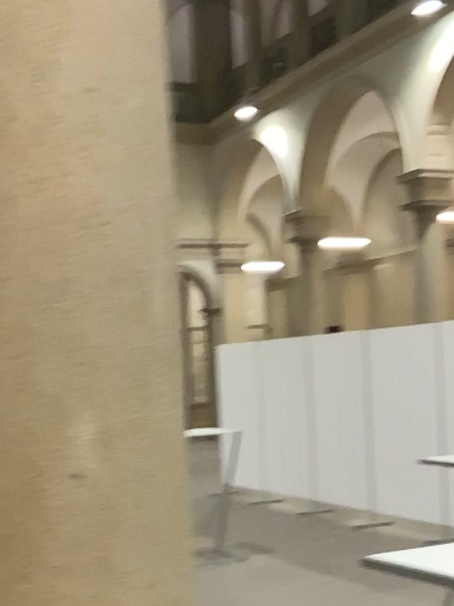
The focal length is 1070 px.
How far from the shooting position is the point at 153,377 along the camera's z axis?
1883 mm

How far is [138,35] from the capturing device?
1920mm

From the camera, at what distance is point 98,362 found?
188cm

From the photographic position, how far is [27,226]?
1.90m

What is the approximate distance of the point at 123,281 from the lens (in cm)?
188

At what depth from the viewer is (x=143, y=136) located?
1.89 m

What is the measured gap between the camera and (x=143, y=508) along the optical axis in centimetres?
187

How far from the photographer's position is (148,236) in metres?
1.88

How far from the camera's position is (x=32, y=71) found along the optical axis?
1918 millimetres
